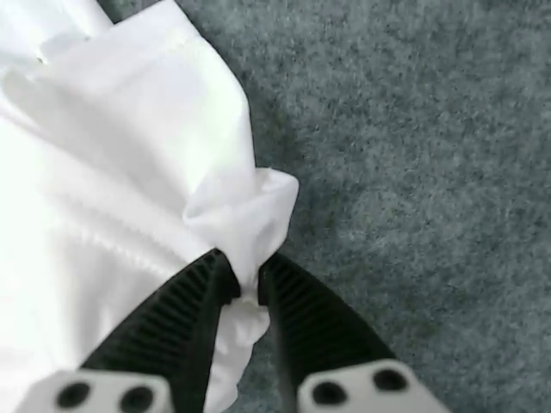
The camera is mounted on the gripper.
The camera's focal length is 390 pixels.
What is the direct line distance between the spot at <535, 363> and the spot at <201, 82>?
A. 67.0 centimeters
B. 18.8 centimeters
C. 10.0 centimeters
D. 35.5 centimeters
B

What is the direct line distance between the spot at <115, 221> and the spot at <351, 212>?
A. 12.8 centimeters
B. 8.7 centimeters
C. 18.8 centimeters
B

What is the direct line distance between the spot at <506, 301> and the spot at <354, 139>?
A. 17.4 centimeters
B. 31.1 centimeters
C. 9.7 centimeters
C

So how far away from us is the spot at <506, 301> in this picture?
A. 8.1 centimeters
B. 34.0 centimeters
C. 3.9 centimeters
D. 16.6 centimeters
D

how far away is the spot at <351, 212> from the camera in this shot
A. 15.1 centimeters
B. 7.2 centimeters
A

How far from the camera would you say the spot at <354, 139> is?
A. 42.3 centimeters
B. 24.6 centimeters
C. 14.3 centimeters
C

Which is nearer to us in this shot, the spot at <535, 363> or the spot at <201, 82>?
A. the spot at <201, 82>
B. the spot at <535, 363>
A

